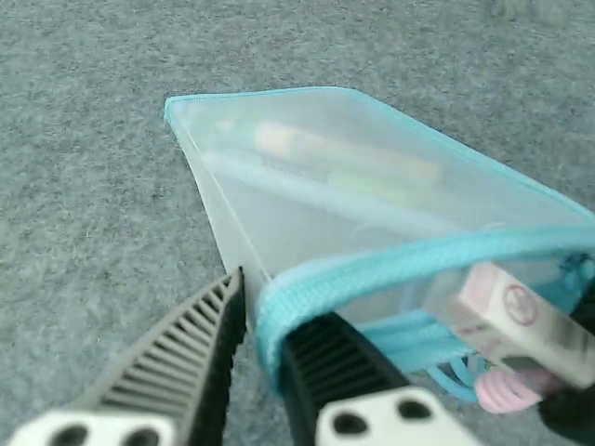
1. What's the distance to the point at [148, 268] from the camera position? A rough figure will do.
0.22 m.
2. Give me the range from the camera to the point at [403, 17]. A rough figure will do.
0.38 m.
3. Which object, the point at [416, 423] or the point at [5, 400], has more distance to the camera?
The point at [5, 400].
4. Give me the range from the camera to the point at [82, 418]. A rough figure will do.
0.07 m.
